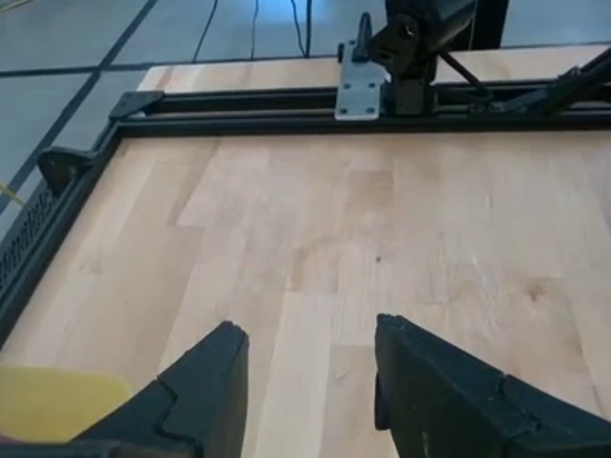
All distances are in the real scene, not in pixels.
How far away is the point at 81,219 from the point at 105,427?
0.534m

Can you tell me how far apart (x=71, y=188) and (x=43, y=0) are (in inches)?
145.59

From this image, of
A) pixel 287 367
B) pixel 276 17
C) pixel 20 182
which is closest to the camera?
pixel 287 367

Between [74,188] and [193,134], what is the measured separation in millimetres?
160

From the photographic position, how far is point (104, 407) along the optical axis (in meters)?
0.333

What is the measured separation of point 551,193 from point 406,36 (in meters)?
0.210

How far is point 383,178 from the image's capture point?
0.544 metres

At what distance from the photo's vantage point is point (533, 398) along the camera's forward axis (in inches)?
2.76

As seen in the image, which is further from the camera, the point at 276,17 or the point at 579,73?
the point at 276,17

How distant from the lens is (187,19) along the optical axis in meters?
2.995

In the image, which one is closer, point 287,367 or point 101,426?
point 101,426

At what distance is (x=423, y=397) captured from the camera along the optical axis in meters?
0.082

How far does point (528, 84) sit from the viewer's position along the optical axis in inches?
23.61

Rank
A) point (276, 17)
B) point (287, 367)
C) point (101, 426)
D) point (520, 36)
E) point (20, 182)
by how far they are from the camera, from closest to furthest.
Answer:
point (101, 426) → point (287, 367) → point (20, 182) → point (520, 36) → point (276, 17)

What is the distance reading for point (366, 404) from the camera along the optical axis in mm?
373

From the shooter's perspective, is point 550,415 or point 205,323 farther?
point 205,323

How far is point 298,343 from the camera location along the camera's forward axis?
414mm

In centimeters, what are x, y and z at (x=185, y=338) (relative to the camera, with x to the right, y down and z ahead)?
(-10.4, 9.5, 42.4)

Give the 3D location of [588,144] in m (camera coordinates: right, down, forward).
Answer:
(0.294, -0.088, 0.551)

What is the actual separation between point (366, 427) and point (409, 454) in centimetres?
29.3

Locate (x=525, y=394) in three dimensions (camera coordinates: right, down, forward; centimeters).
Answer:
(3.0, 2.3, 7.1)

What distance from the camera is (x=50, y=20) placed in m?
3.192

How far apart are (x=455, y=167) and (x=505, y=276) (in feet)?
0.487
